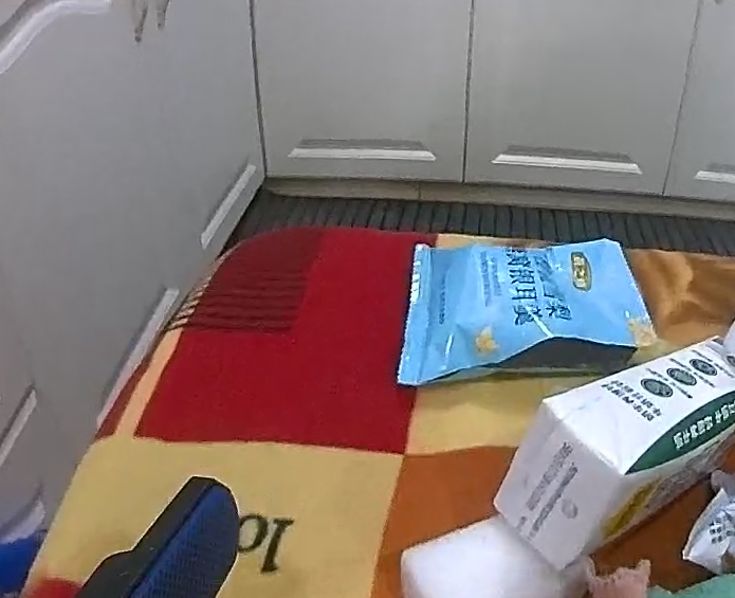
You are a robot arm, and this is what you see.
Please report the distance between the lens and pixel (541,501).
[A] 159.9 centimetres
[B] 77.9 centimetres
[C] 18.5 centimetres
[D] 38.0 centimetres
C
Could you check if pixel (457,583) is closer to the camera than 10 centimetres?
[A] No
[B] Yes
A
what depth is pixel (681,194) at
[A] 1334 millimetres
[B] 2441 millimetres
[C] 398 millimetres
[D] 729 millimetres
A
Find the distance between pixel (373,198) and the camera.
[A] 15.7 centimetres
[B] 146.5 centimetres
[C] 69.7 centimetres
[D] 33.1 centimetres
B
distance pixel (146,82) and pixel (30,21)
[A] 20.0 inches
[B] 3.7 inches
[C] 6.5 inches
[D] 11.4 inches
D
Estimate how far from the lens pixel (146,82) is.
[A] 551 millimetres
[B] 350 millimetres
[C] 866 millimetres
C
